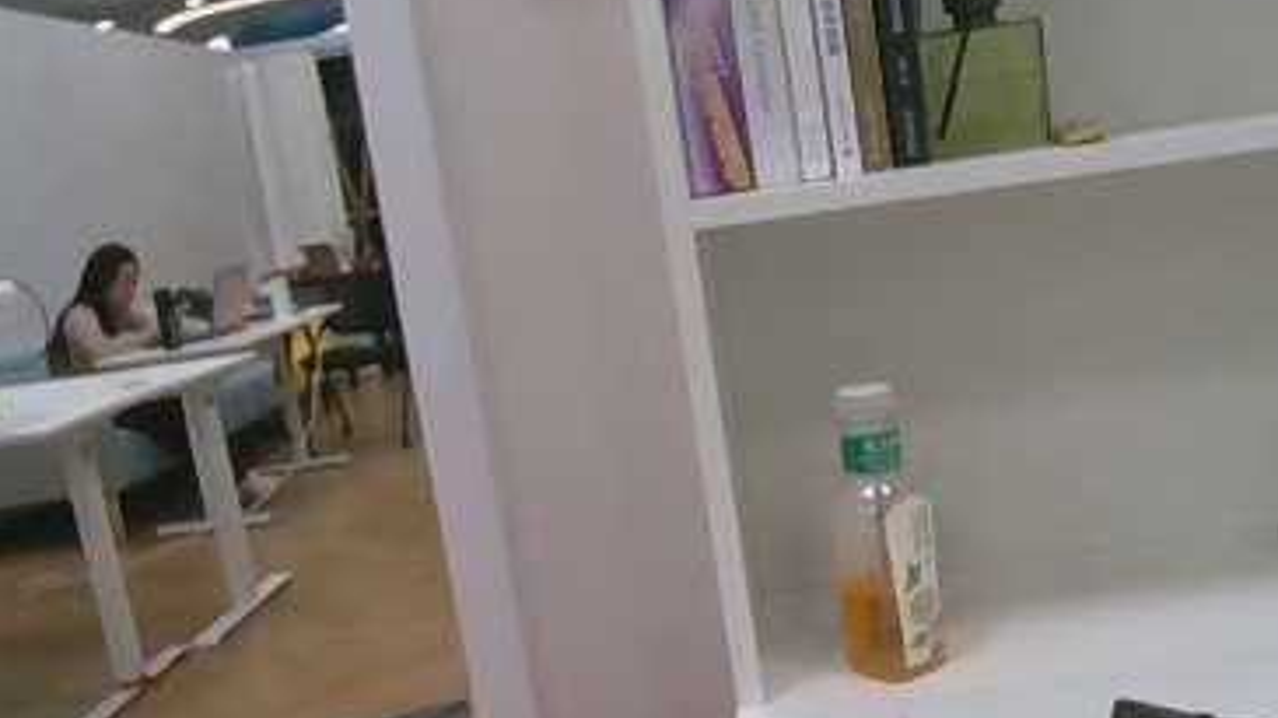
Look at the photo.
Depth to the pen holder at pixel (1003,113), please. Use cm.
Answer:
97.7 centimeters
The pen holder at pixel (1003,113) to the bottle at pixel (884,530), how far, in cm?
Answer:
30.9 centimeters
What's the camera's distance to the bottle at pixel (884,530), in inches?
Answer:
36.6 inches
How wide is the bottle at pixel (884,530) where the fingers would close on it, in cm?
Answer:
6.2 centimeters
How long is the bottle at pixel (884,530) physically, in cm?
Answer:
20.6 centimeters
